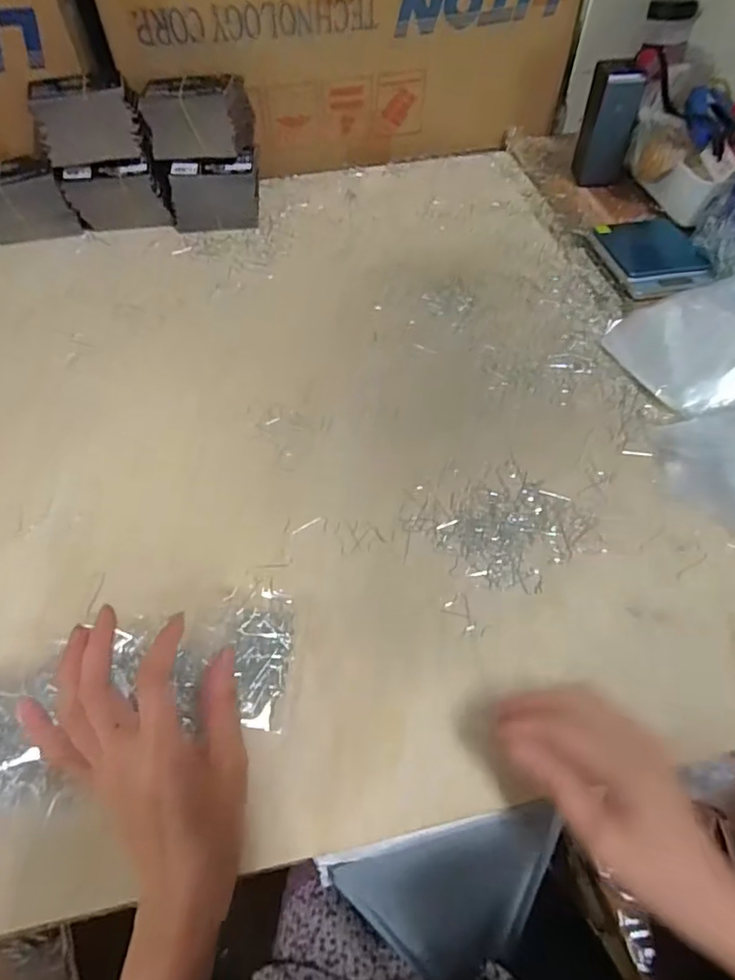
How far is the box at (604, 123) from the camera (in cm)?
70.9
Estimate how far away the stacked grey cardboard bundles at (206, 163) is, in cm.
67.0
